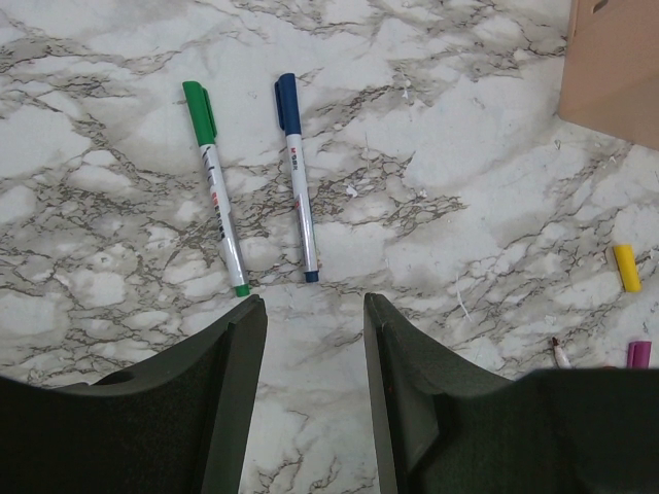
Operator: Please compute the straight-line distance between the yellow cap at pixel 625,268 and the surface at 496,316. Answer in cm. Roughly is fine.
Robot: 13
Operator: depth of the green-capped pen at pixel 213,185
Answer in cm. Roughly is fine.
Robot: 26
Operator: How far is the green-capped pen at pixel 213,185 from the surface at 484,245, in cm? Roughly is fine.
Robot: 20
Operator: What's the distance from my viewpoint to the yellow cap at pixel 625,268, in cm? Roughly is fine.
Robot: 33
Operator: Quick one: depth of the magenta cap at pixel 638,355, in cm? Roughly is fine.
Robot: 33
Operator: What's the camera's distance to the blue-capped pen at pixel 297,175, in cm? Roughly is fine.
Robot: 27
